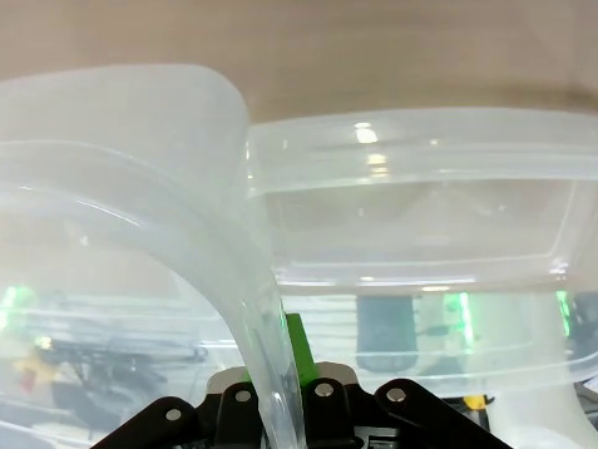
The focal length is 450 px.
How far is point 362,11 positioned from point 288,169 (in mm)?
116

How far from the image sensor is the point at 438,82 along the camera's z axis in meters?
0.270

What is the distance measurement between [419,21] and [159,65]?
160 millimetres

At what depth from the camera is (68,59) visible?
26.8 cm

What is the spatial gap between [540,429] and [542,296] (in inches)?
5.52

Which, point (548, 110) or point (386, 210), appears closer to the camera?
point (548, 110)

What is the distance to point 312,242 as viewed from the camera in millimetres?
367

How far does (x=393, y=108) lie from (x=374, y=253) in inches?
5.17

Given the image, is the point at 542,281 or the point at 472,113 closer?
the point at 472,113

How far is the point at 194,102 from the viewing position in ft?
0.883

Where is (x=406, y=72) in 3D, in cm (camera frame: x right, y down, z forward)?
(6.8, -9.4, 26.7)

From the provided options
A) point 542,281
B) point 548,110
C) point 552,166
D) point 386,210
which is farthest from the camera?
point 542,281

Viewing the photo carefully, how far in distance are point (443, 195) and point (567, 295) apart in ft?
0.623

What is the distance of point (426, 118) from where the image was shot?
0.941 feet

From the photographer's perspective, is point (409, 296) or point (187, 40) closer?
point (187, 40)

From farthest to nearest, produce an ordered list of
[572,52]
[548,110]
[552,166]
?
[548,110] → [572,52] → [552,166]

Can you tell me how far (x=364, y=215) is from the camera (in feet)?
1.133

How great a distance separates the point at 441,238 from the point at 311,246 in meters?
0.106

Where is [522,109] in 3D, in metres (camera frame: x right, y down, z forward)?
(0.151, -0.077, 0.275)

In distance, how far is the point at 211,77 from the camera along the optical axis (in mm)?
270

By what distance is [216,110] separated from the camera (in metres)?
0.275

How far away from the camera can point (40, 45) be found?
0.260 meters

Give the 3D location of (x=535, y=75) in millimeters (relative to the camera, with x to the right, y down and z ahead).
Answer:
(155, -97, 259)
